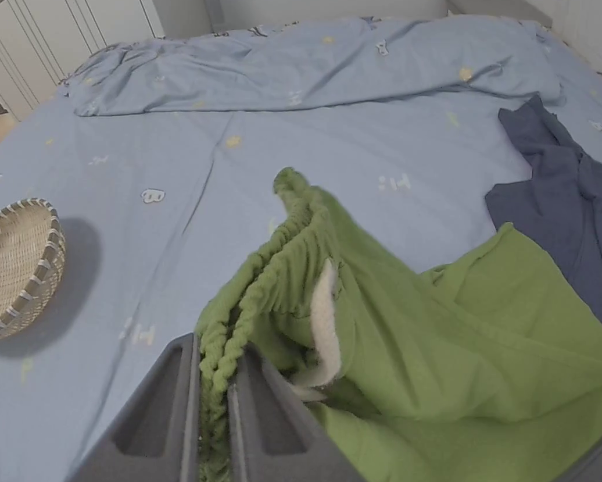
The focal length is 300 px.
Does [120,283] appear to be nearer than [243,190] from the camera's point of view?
Yes

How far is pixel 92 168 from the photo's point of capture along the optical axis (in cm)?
55.5

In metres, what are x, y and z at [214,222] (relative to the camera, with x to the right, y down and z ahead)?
(-0.131, -0.026, 0.452)

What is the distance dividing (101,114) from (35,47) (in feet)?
3.49

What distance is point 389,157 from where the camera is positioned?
1.648 feet

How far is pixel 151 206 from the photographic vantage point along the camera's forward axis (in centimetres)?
47.8

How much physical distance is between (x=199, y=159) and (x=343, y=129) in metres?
0.28

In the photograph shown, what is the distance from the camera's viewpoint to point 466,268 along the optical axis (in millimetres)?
349

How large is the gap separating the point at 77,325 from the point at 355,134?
0.56 metres

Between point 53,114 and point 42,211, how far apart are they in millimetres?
658

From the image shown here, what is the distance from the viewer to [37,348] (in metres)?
0.33

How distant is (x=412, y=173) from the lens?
48.0 cm

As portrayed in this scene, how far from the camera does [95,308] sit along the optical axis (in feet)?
1.22

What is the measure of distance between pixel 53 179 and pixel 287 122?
1.875ft

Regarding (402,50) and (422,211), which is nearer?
(422,211)

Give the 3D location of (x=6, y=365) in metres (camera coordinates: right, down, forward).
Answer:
(-0.427, 0.221, 0.311)

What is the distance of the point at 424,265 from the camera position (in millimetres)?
397

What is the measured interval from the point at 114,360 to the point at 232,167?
14.31 inches

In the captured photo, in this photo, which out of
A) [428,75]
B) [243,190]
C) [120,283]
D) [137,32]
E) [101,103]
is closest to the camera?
[120,283]

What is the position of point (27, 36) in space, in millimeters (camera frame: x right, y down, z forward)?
(-1369, -1048, 899)

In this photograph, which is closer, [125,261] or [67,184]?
[125,261]

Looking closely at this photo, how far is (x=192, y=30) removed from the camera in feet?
3.73

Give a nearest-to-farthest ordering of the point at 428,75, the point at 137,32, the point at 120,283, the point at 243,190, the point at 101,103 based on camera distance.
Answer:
the point at 120,283
the point at 243,190
the point at 428,75
the point at 101,103
the point at 137,32
